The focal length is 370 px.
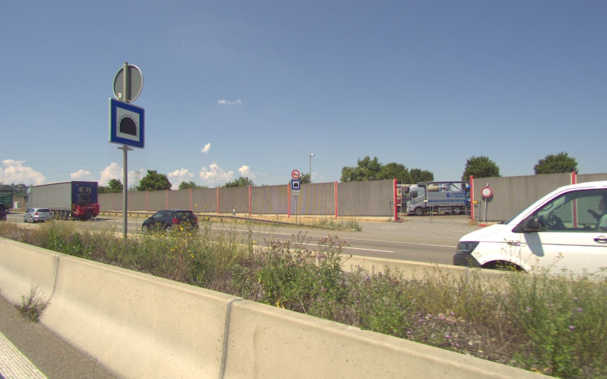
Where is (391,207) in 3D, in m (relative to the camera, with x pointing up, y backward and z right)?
(-1.50, -31.54, 7.43)

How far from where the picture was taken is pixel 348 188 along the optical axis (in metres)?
34.3

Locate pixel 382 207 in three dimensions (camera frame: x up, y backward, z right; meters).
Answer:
(-1.52, -32.09, 6.77)

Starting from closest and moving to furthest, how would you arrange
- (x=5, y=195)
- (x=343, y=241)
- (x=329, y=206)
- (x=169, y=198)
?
(x=343, y=241), (x=329, y=206), (x=169, y=198), (x=5, y=195)

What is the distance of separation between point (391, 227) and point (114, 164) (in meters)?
22.7

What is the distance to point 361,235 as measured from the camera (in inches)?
821

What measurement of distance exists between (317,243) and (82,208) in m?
29.7

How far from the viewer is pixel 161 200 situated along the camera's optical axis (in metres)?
55.0

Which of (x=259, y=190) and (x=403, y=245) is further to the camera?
(x=259, y=190)

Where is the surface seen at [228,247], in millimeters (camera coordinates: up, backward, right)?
(-2203, -14458, -2948)

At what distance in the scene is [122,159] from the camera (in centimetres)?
714

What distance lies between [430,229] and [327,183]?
1272 centimetres

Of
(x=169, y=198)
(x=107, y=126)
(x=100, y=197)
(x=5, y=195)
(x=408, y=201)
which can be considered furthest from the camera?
(x=5, y=195)

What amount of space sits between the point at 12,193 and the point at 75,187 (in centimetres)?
3567

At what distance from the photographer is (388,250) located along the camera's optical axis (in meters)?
14.0

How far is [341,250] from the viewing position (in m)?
13.6

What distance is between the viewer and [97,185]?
3804cm

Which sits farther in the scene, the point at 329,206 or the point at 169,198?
the point at 169,198

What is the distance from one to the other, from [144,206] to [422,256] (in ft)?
179

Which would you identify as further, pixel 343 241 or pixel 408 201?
pixel 408 201

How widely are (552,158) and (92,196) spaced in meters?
72.0

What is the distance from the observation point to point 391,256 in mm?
12308

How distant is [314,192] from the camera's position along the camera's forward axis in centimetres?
3672
